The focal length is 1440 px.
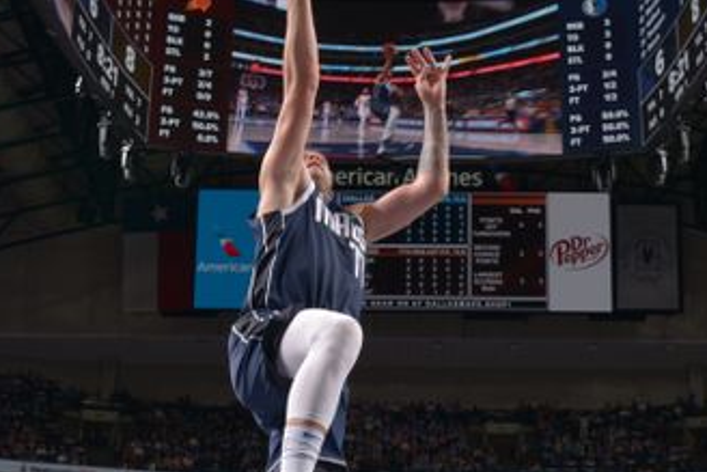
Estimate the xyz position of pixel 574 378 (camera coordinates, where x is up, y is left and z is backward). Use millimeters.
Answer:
(-5030, -7825, -50664)

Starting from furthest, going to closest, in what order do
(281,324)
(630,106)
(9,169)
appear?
(9,169)
(630,106)
(281,324)

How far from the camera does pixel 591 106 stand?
3166 cm

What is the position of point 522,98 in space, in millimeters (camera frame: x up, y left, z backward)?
(3054, -3779, -32475)

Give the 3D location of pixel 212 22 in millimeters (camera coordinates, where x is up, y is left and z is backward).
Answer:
(4678, 3107, -32499)

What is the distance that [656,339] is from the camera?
156 feet

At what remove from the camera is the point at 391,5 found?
122ft

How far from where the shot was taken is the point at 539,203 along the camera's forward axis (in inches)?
1425

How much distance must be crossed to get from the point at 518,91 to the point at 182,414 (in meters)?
21.4

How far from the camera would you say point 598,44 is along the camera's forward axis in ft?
106

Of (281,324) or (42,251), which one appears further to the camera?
(42,251)

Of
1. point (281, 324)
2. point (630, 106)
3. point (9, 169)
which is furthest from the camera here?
point (9, 169)

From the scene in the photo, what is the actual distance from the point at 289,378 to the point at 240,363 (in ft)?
1.03

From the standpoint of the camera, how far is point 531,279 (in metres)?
35.7

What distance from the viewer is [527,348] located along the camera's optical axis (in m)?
47.4

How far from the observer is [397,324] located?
4747cm

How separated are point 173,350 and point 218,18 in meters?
18.9

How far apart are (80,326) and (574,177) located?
668 inches

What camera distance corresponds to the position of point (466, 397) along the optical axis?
5079cm

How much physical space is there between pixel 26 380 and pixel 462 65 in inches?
900

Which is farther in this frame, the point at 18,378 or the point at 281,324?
the point at 18,378

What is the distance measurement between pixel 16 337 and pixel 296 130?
4408 cm

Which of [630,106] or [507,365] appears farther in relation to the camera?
[507,365]
